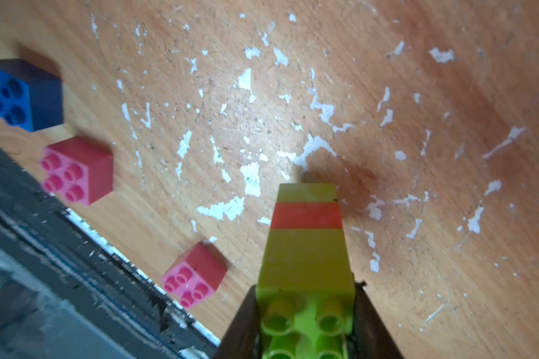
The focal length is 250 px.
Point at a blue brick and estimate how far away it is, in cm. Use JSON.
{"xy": [22, 90], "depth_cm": 14.6}
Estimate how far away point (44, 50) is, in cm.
15.4
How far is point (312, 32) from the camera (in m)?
0.123
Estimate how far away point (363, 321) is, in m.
0.074
